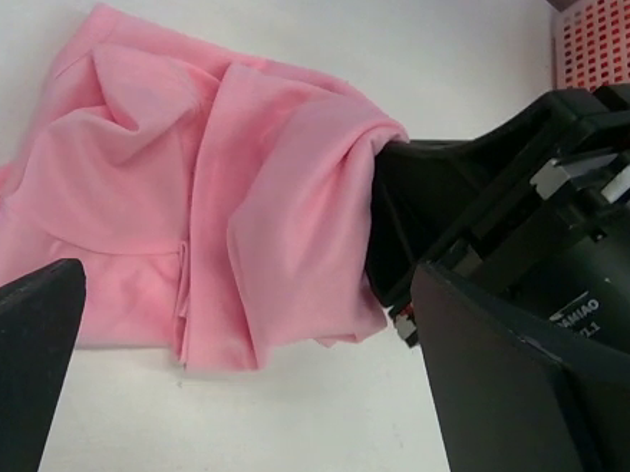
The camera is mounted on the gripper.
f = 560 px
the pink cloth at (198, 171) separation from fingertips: 6.5 inches
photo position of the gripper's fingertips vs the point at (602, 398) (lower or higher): higher
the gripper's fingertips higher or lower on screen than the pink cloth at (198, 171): lower
